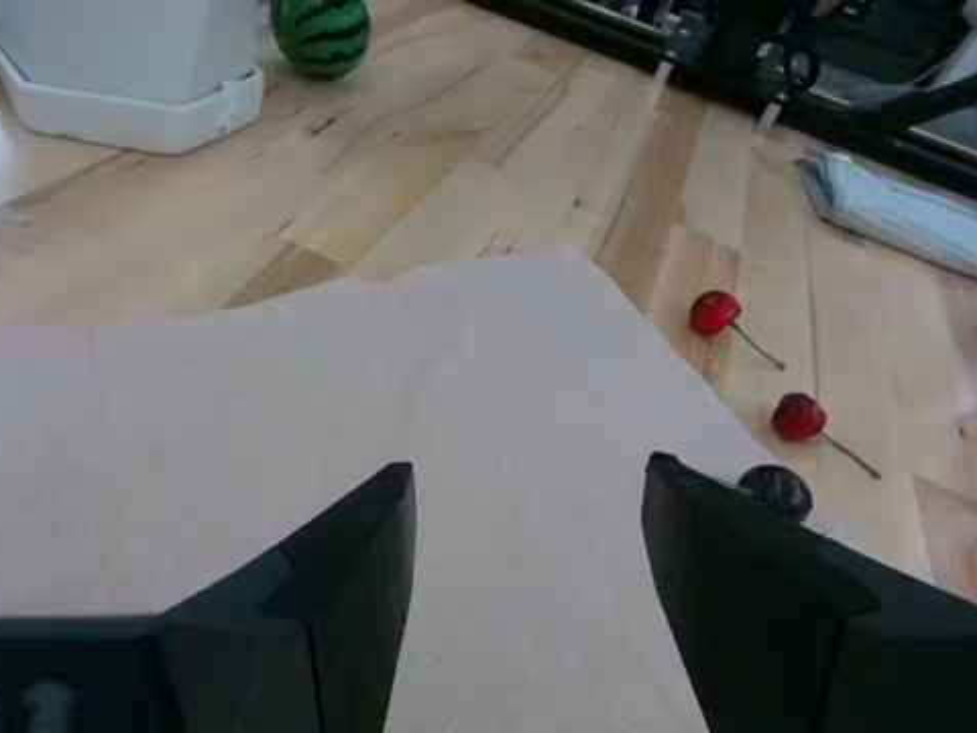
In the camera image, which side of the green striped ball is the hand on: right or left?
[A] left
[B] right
[B] right
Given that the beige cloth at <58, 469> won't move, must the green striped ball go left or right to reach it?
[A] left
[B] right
[A] left
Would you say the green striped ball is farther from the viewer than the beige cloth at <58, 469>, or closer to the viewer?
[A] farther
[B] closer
[A] farther
